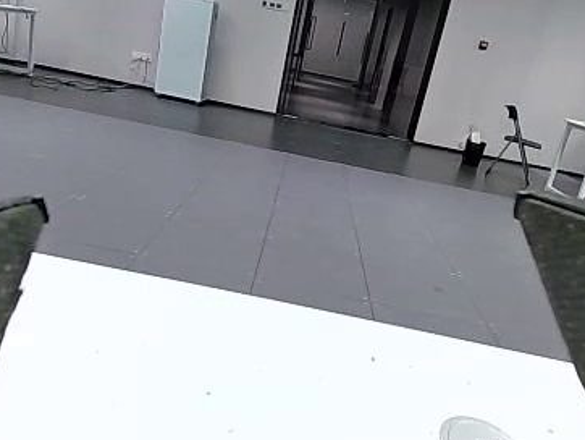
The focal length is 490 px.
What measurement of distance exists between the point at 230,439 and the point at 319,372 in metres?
0.090

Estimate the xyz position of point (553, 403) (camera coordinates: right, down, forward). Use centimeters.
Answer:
(20.9, 14.6, 39.5)

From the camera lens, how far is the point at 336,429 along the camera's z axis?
1.094ft

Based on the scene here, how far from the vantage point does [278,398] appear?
34.8 centimetres

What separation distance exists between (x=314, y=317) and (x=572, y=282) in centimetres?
37.8

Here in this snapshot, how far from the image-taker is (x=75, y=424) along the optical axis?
0.997 ft

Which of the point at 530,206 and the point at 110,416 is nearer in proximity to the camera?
the point at 530,206

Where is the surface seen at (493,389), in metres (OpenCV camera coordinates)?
(0.162, 0.135, 0.397)

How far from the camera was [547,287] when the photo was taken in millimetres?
89

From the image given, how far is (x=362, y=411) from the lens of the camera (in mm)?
352

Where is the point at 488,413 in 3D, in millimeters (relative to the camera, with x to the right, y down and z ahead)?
(147, 144, 372)

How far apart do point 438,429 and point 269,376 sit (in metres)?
0.126

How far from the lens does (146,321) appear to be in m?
0.401

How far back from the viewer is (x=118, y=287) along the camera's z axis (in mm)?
438

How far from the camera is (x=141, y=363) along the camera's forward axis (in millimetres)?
359

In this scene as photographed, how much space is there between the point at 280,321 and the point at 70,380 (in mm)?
168

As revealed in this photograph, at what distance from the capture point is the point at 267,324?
0.424m

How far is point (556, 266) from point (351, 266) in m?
2.076
